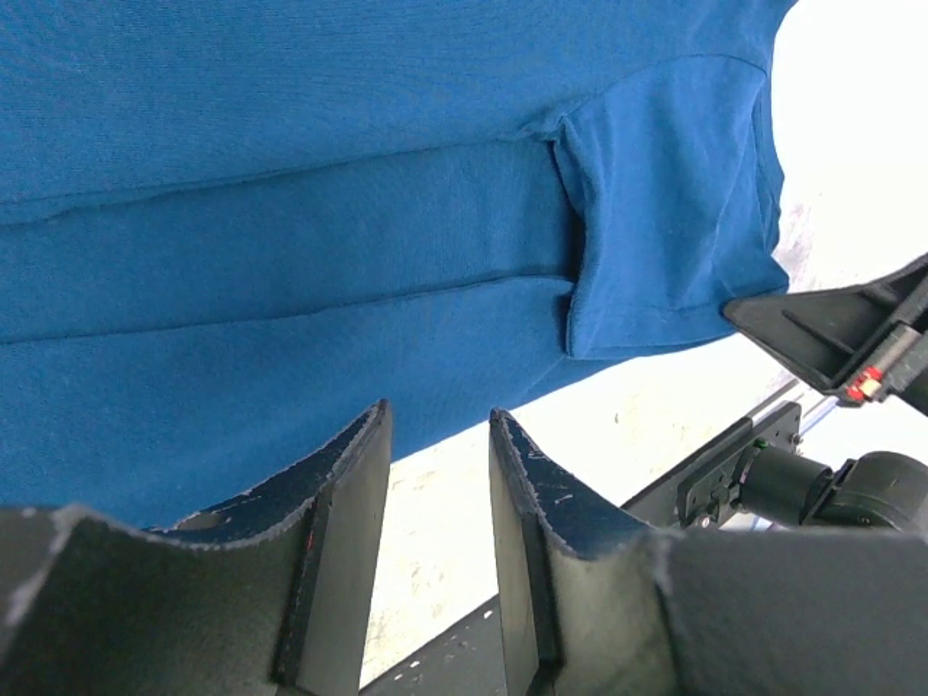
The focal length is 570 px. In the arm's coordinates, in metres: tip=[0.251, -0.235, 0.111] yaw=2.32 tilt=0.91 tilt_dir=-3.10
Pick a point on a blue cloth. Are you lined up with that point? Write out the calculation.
Blue cloth: pixel (284, 216)
Spot straight below the gripper: (297, 353)
Error right in the picture: about -0.002 m
Error up in the picture: about 0.051 m
Picture right, in the arm's axes = (cos(yaw), sin(yaw)) = (cos(2.32), sin(2.32)) = (-0.681, 0.732)
Picture up, in the arm's axes = (-sin(yaw), cos(yaw)) = (-0.732, -0.681)
Move = error right * picture right + error up * picture up = -0.002 * (-0.681, 0.732) + 0.051 * (-0.732, -0.681) = (-0.036, -0.036) m
Target = tip + move = (0.251, -0.235) + (-0.036, -0.036) = (0.215, -0.271) m
Distance to move = sqrt((-0.036)^2 + (-0.036)^2) = 0.051 m
Lined up (within 0.02 m)? 0.051 >= 0.02, so no
